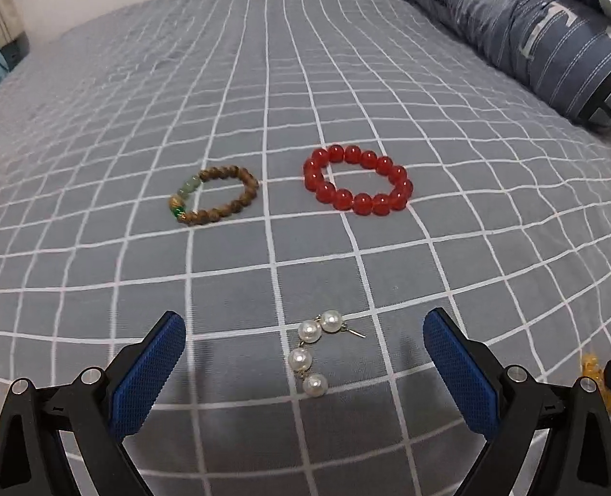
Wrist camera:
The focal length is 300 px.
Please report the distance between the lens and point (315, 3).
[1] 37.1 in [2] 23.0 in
[2] 23.0 in
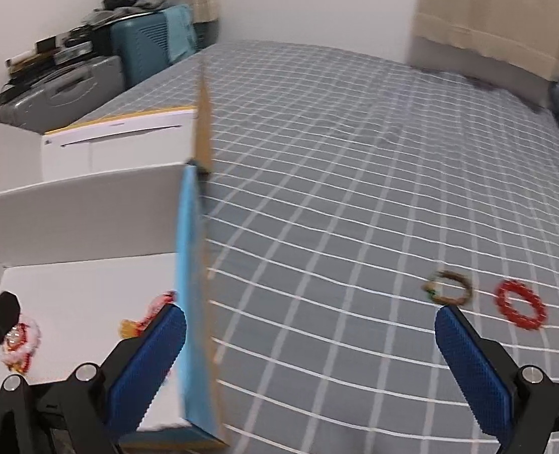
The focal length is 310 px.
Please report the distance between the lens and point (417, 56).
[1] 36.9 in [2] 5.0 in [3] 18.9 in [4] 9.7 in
[1] 36.9 in
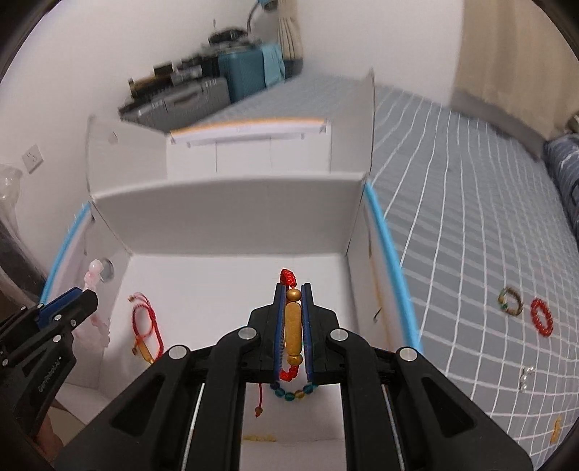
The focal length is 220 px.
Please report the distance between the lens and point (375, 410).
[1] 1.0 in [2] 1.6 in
[2] 1.6 in
